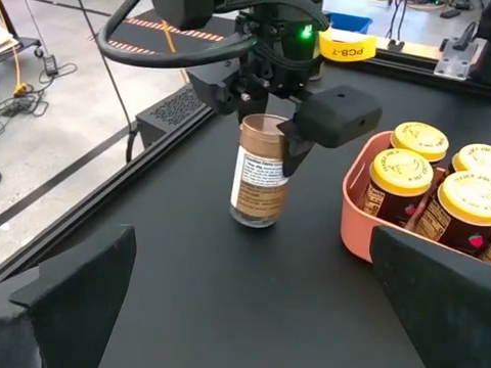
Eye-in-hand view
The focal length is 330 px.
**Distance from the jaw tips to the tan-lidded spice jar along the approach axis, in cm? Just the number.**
22.0

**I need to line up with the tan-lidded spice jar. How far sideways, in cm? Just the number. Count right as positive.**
+2.8

